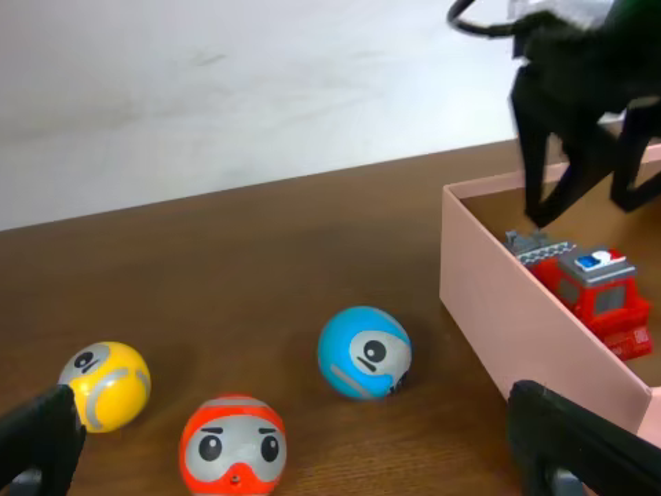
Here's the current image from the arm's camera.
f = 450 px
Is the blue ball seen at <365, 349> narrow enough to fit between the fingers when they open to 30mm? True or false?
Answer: false
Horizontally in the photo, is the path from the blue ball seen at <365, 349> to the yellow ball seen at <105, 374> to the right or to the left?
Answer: left
